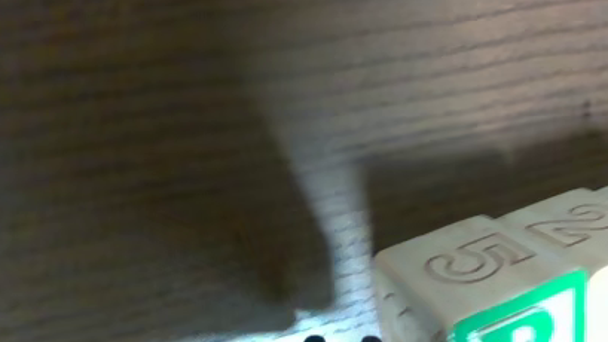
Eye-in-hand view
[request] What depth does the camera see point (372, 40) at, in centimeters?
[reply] About 9.2 centimeters.
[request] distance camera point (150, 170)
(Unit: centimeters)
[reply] About 8.6 centimeters.
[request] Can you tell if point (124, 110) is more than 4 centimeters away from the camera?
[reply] Yes.
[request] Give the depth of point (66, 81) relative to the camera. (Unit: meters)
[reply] About 0.079 meters.
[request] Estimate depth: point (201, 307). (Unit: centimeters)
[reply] About 9.4 centimeters.
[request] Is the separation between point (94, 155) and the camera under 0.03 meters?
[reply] No.
